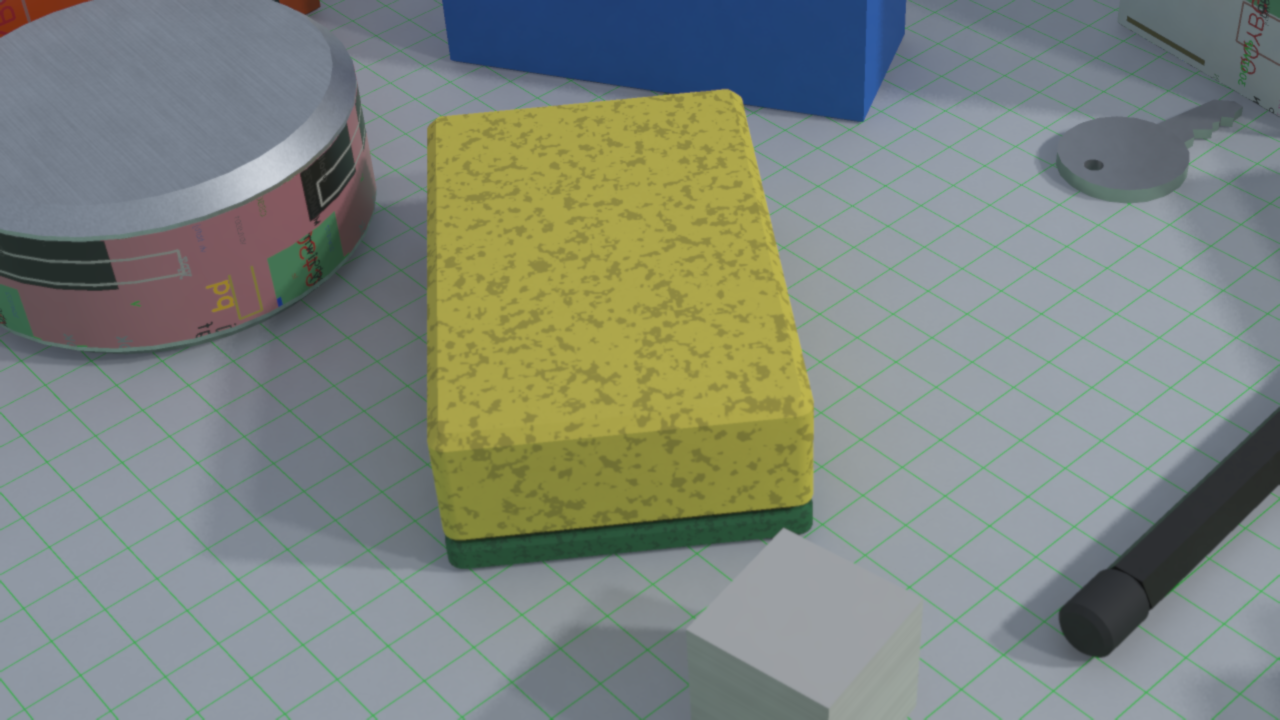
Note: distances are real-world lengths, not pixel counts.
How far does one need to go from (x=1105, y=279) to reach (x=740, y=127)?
76 mm

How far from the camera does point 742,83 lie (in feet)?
1.32

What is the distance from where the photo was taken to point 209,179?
0.33 m

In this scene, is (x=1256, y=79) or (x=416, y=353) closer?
(x=416, y=353)

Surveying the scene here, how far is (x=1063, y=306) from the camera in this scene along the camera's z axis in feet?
1.14

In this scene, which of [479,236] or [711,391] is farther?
[479,236]

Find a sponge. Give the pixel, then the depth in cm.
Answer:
[609,334], 30.3 cm

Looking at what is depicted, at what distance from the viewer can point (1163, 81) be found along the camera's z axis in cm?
40.4

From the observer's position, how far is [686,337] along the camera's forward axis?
0.30 m

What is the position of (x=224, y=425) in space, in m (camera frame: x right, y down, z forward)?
(-0.075, 0.012, 0.336)

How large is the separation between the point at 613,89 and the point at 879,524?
14.5 cm

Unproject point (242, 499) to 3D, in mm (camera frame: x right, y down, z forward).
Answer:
(-69, 24, 321)

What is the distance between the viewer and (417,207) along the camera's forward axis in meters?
0.38

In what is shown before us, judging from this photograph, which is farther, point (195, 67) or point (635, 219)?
point (195, 67)

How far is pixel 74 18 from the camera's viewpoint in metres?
0.38

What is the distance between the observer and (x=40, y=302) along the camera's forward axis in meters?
0.34

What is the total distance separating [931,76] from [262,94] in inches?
5.84

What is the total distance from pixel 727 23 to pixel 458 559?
0.15 meters
